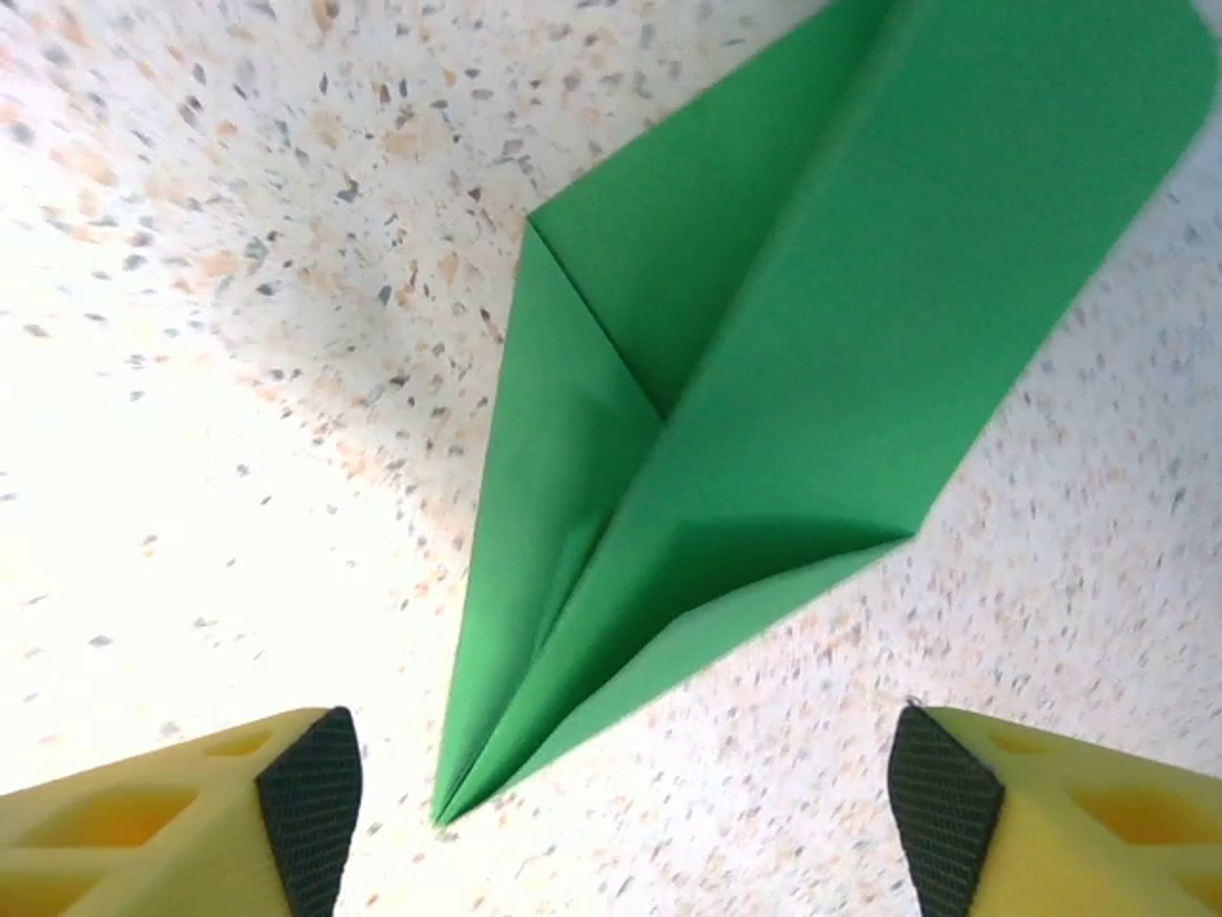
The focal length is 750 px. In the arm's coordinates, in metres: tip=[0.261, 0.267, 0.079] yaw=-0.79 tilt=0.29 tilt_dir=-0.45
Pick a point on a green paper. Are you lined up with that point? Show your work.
Green paper: at (860, 323)
Spot straight below the gripper: (536, 530)
Offset right in the image ≈ 0.054 m
Offset up in the image ≈ 0.042 m
Image right, in the arm's axes = (cos(yaw), sin(yaw)) = (cos(-0.79), sin(-0.79)) = (0.704, -0.710)
Image up, in the arm's axes = (-sin(yaw), cos(yaw)) = (0.710, 0.704)
Move = offset right × image right + offset up × image up = 0.054 × (0.704, -0.710) + 0.042 × (0.710, 0.704) = (0.068, -0.009) m
New position = tip + move = (0.261, 0.267) + (0.068, -0.009) = (0.329, 0.258) m
Distance to move = √(0.068² + (-0.009)²) = 0.069 m
Lined up (within 0.02 m)? 0.069 ≥ 0.02, so no
